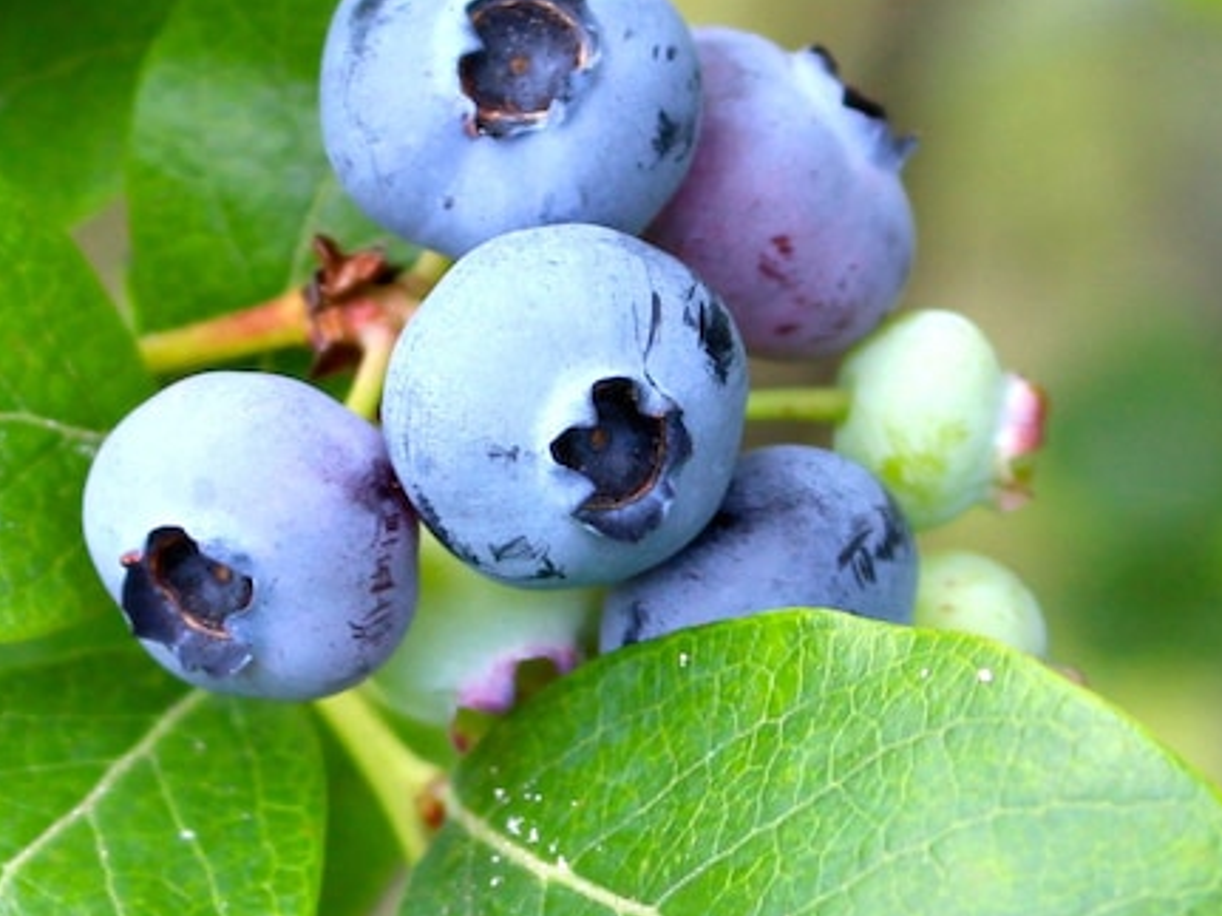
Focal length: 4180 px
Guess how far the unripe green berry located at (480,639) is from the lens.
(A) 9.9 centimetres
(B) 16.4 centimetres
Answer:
B
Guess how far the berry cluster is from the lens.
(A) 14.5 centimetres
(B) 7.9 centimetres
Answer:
A
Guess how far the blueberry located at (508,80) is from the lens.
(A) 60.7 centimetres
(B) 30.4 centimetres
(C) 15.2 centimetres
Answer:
C
